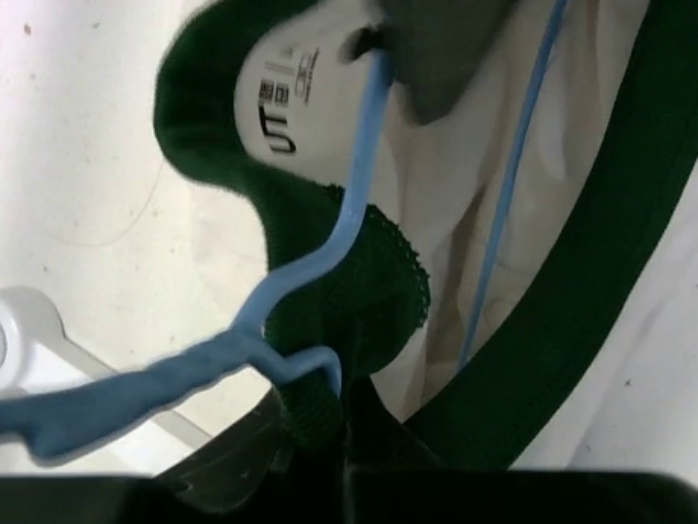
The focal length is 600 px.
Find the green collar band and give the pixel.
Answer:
[314,395]

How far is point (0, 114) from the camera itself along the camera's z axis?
1.099ft

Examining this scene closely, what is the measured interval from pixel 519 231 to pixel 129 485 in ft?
0.713

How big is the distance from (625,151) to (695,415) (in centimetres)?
10.3

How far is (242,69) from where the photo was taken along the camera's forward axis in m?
0.147

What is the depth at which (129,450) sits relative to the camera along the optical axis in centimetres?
29.4

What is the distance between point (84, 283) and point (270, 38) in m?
0.222

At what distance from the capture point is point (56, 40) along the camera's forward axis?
318 mm

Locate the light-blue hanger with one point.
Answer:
(357, 195)

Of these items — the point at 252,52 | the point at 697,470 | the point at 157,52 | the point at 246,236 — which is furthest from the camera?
the point at 157,52

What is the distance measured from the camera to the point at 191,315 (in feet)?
0.975

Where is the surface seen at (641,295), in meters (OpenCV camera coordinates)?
(0.112, 0.013, 0.225)

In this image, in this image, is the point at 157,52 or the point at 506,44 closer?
the point at 506,44

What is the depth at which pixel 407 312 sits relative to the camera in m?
0.149

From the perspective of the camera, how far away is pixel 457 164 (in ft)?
0.790

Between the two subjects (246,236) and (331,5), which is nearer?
(331,5)

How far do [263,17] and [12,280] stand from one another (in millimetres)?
267

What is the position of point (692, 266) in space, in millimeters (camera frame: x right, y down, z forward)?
(127, 2, 219)

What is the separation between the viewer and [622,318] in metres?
0.228
